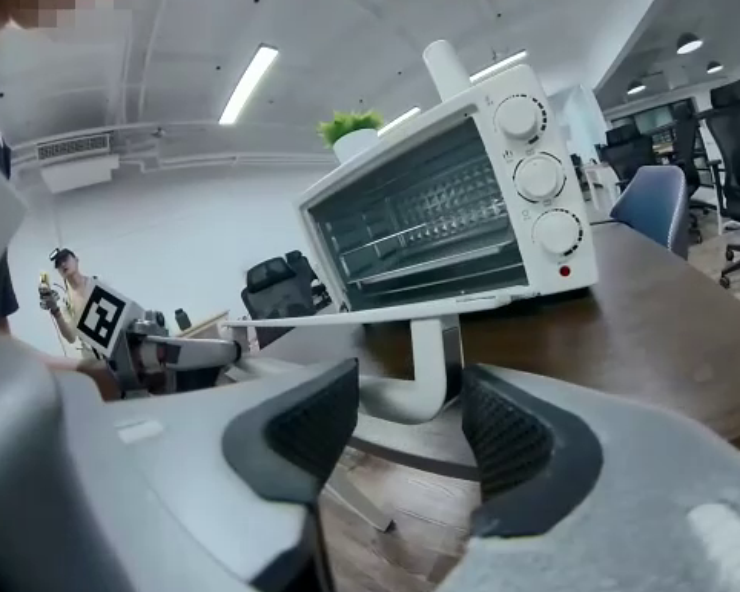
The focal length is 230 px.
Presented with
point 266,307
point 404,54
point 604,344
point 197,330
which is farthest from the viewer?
point 404,54

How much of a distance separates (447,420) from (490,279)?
0.672ft

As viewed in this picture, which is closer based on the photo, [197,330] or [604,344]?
[604,344]

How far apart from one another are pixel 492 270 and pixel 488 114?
204 millimetres

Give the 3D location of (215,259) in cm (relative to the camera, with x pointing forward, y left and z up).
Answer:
(326.4, 235.3, 46.2)

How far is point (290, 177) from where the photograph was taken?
421.9cm

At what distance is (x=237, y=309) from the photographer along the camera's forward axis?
3466mm

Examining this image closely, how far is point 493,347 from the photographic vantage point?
8.50 inches

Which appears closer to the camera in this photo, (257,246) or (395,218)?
(395,218)

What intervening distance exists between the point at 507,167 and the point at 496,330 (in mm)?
179

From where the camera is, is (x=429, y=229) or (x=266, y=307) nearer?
(x=429, y=229)

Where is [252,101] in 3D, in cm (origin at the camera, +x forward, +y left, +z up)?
(289.3, 210.4, 306.6)

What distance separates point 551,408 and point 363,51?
4453 millimetres

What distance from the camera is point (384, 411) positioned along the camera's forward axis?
10.7cm

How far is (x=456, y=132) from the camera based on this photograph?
0.709 feet

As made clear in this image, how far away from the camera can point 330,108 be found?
3.732 meters

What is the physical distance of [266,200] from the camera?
3.880 m

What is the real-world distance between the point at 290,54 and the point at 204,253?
3.133 metres

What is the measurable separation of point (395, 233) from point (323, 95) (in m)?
4.525

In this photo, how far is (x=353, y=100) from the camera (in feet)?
11.969

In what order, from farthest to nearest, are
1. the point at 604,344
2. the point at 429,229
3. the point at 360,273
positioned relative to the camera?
the point at 429,229 → the point at 360,273 → the point at 604,344

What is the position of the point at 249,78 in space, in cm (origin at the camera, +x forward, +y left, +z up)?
(165.2, 135.2, 211.0)

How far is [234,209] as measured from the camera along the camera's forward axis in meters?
3.465
